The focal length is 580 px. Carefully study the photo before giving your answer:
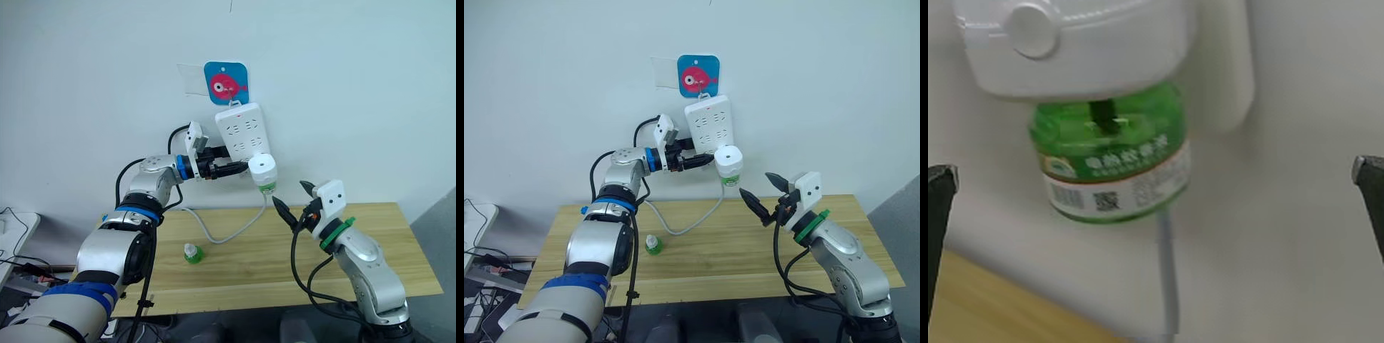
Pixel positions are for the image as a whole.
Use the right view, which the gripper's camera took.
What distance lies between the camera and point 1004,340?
1.298ft

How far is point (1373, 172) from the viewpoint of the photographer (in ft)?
0.334

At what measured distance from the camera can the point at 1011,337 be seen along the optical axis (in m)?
0.396

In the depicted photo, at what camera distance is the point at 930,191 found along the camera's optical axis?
0.291 ft

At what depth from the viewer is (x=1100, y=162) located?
0.488ft

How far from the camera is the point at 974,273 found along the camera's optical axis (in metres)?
0.439

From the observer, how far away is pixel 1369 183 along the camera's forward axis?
0.103 meters

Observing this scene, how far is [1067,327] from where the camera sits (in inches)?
15.75

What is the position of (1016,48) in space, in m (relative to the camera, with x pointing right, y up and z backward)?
(-0.031, 0.027, -0.125)

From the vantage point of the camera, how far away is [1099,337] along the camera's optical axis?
0.391 metres
